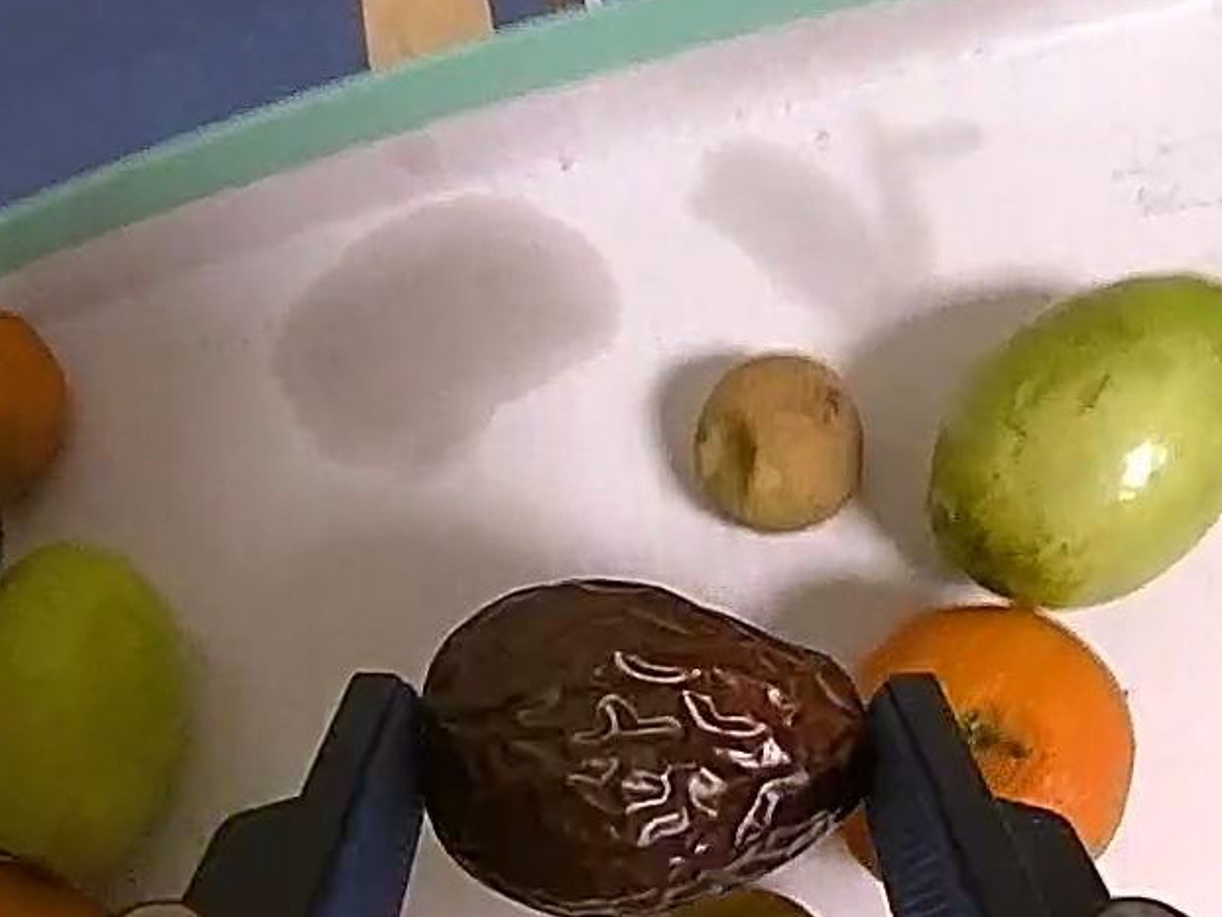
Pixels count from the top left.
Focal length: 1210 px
- the larger green fruit @ column 1091, row 451 observed depth: 136 millimetres
- grip width for the dark wrinkled avocado @ column 632, row 752: 41 millimetres
- viewer distance to the dark wrinkled avocado @ column 632, row 752: 106 millimetres
